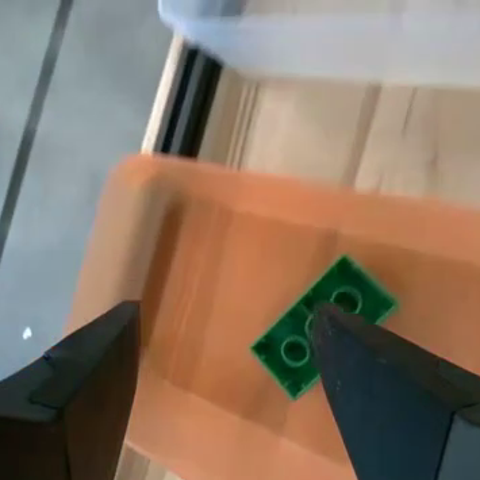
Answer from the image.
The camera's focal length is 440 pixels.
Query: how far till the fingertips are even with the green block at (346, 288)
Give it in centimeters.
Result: 7.4 cm
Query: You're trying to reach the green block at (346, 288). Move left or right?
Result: Right
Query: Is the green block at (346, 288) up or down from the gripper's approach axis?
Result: Down
